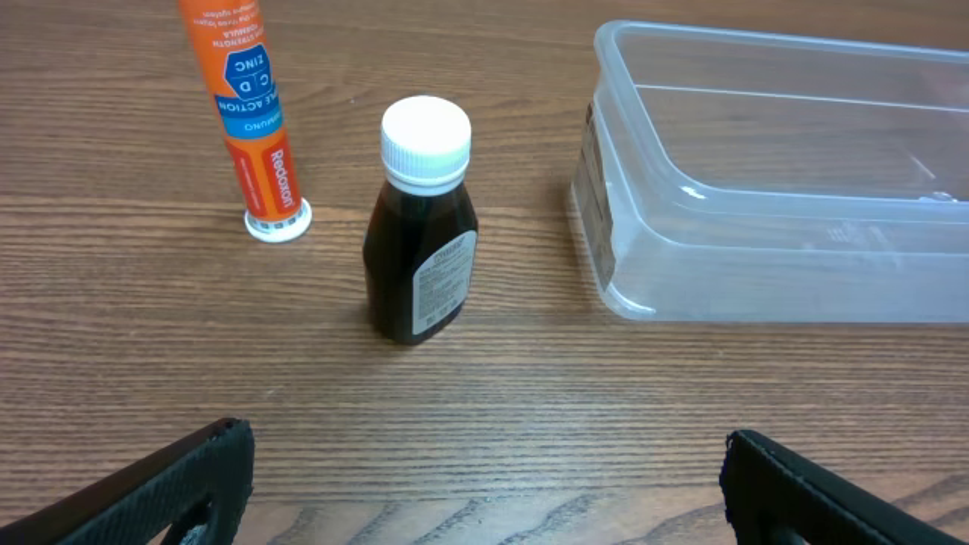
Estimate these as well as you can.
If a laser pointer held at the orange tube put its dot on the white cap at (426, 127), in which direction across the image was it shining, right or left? right
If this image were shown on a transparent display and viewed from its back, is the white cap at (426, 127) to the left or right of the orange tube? left
